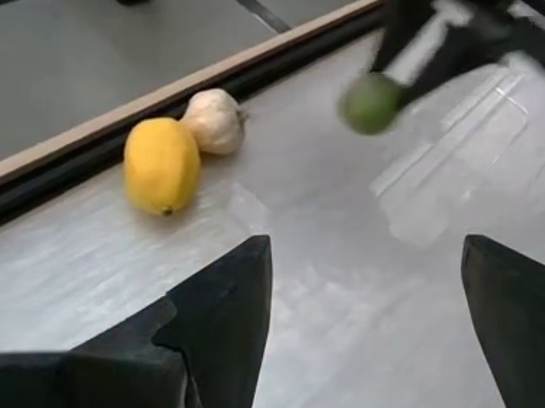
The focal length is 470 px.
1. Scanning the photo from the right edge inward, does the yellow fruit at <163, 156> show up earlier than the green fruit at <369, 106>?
no
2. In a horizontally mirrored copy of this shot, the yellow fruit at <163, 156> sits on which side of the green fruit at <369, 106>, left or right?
right
